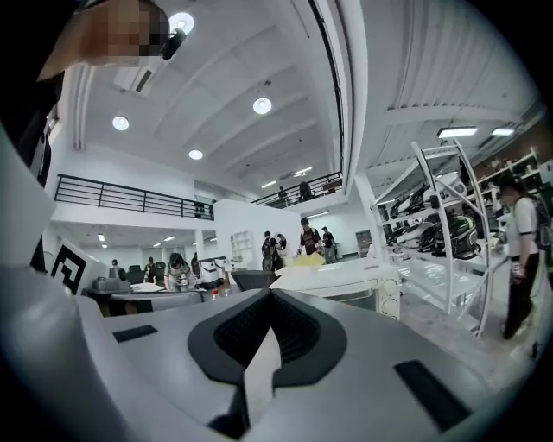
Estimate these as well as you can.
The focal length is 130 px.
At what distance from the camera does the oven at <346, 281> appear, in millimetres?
About 347mm from the camera.
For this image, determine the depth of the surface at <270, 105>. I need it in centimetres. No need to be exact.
Approximately 293cm.
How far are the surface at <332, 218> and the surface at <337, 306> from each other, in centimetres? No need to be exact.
Roughly 574cm.
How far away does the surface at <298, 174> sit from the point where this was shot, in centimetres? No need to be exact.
It's 587cm away.
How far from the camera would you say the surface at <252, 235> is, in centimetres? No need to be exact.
Roughly 446cm from the viewpoint.
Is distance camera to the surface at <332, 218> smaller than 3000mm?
no
